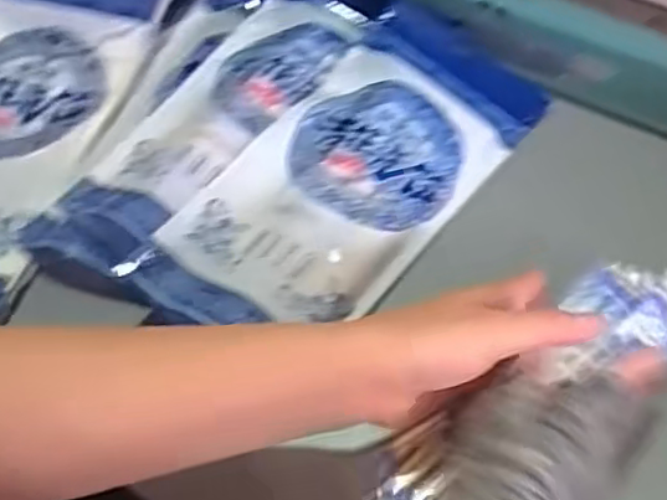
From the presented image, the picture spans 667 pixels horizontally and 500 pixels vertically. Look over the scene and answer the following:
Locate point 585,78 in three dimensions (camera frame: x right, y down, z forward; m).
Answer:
(0.195, -0.133, 0.609)

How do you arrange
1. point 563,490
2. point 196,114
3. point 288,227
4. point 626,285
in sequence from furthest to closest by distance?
point 196,114 → point 288,227 → point 626,285 → point 563,490

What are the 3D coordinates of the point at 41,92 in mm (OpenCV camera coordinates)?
(-221, -120, 627)

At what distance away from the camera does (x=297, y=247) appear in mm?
503

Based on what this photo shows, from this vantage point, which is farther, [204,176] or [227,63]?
[227,63]

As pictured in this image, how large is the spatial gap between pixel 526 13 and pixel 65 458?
46.1 centimetres

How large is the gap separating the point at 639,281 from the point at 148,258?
0.991ft

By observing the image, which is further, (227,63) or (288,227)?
(227,63)

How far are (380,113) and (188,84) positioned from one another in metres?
0.149

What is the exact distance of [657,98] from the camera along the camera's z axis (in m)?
0.584

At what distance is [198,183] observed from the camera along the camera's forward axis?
21.15 inches

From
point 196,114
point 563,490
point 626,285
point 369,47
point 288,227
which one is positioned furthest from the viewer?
point 369,47

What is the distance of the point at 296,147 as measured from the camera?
1.847 ft

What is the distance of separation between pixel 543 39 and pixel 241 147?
25.5cm

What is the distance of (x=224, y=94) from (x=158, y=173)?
0.091m

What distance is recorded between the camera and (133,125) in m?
0.585

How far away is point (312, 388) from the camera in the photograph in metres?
0.373

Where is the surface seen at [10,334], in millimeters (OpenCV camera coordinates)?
(-153, 40, 391)

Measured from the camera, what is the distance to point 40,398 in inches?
14.41

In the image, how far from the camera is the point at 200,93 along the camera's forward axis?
23.67 inches

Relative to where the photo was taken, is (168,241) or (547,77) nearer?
(168,241)

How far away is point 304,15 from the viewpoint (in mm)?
651

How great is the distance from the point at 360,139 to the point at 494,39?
0.163 m
